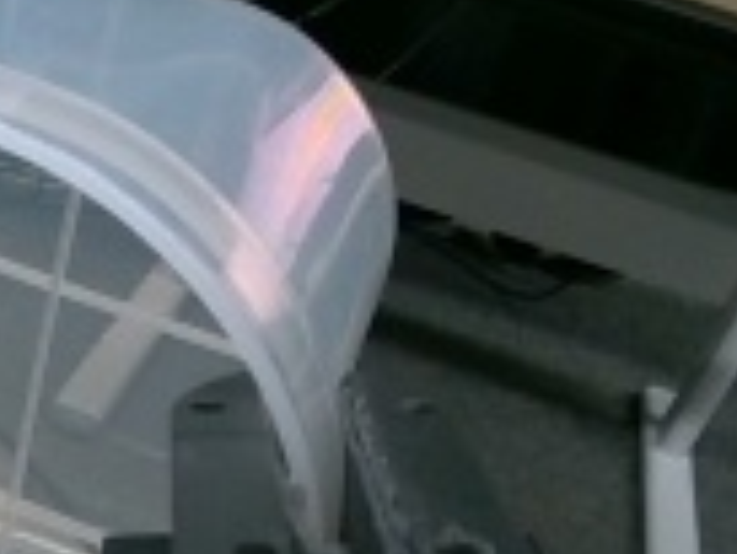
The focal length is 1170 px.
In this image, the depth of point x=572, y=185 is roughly 1.57 m.
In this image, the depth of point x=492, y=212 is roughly 1.62 m.
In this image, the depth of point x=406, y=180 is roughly 1.62 m.
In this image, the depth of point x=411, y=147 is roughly 1.59 m.
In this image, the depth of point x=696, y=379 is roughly 1.65 m.
